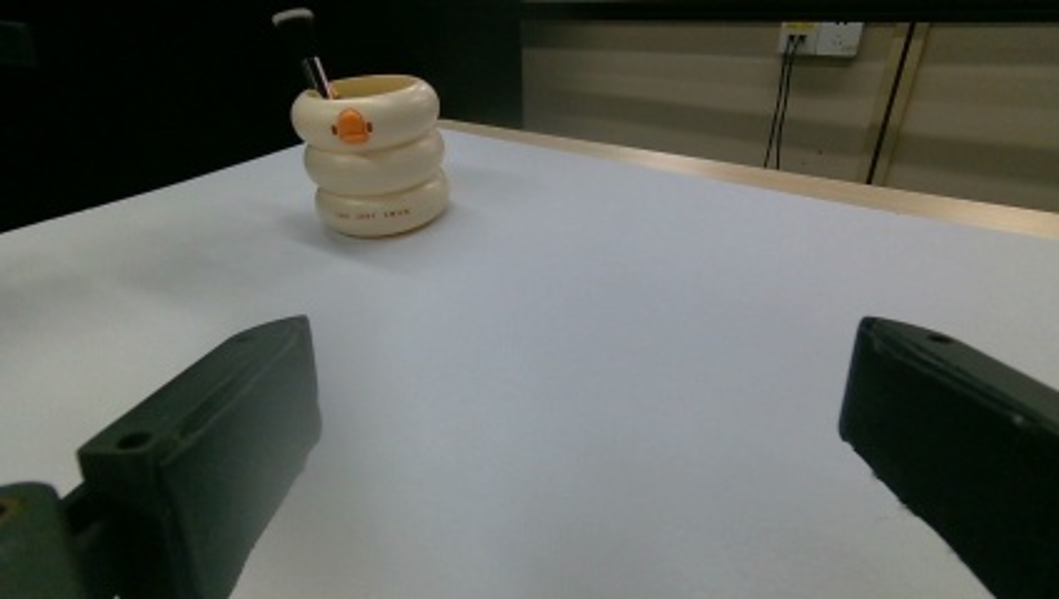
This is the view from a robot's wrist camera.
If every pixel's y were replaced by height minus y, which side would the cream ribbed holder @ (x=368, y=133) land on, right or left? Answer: Left
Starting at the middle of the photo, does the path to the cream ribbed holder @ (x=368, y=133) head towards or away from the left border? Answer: Towards
